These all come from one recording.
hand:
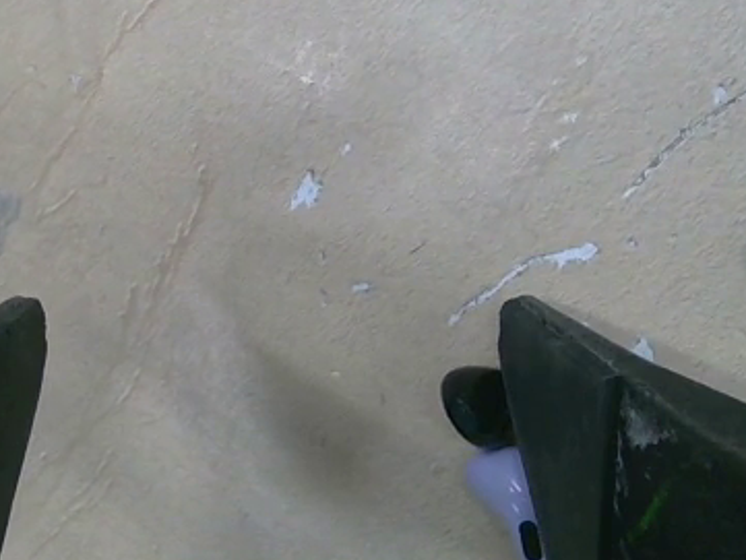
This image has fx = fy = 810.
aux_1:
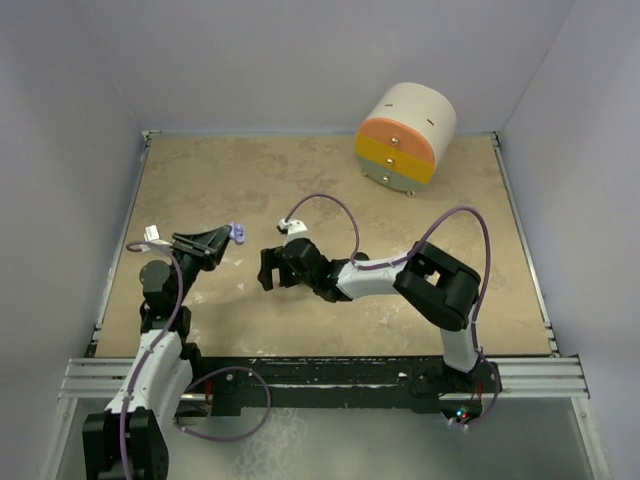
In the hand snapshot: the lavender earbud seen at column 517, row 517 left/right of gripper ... right
